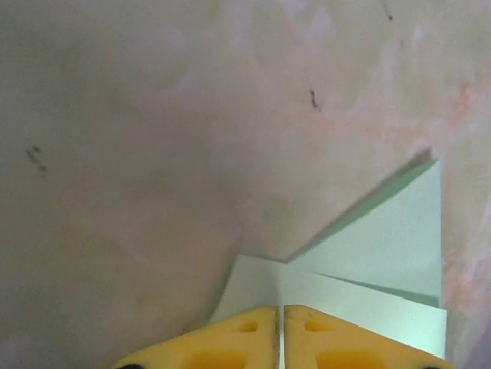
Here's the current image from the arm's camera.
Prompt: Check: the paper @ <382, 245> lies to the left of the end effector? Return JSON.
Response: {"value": false}

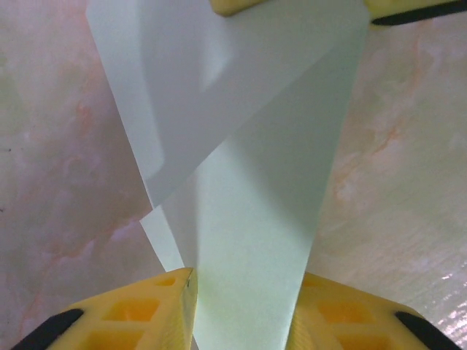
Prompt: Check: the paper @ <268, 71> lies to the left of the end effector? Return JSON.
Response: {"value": false}

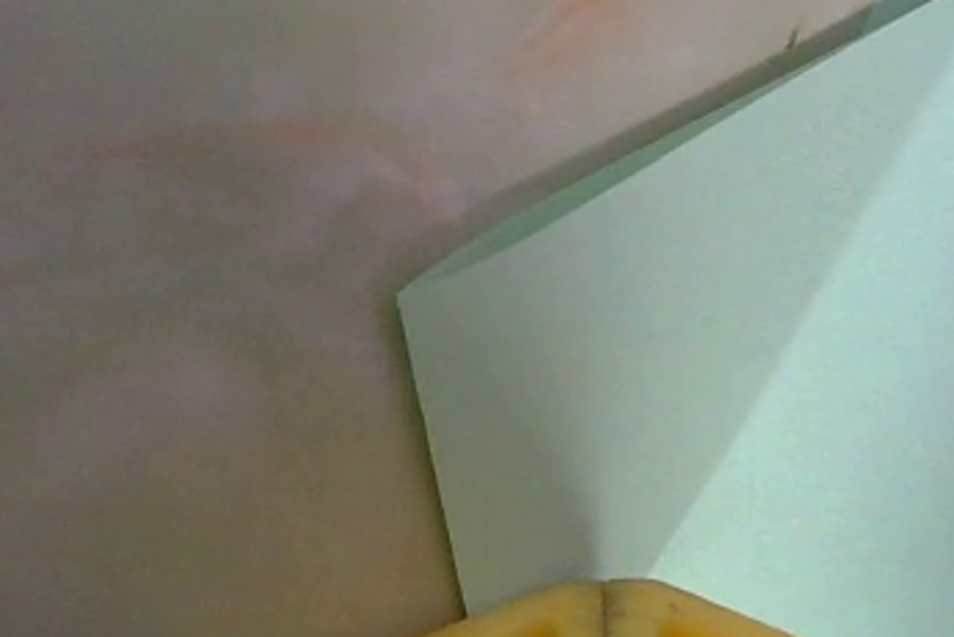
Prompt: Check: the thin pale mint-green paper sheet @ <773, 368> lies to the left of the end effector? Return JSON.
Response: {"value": false}

